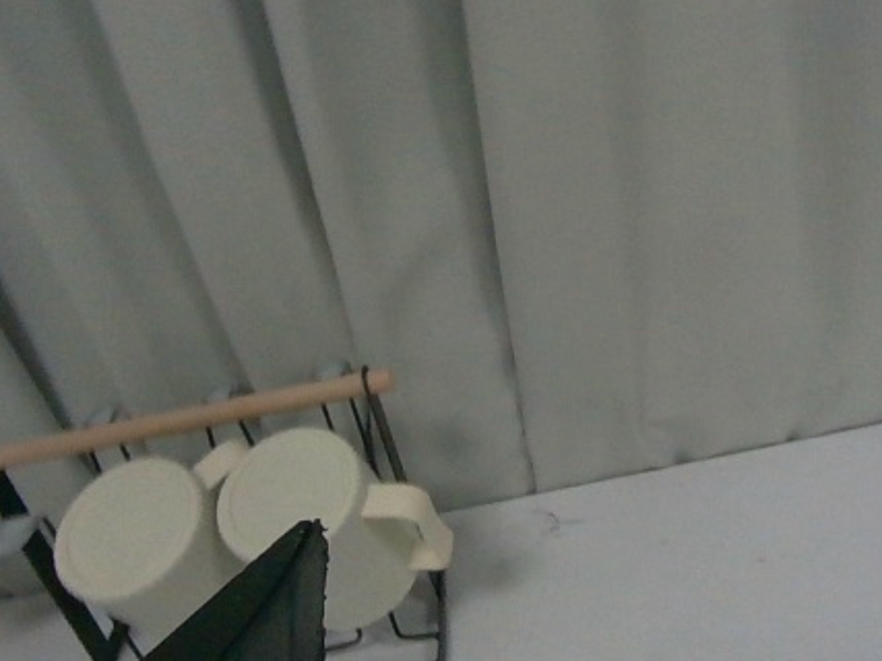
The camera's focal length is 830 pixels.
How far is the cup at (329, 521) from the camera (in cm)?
46.7
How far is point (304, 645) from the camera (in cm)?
9.2
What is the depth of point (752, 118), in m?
0.480
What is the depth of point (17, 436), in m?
0.516
